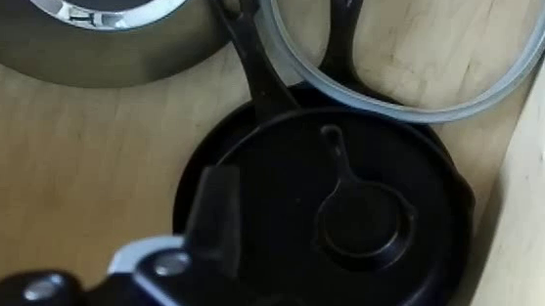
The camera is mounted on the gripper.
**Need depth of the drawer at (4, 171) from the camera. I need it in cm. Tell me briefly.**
Around 65.3 cm.

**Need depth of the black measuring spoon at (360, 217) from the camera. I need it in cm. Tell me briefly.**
Around 65.8 cm.

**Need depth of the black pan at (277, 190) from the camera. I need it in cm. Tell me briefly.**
Around 64.8 cm.

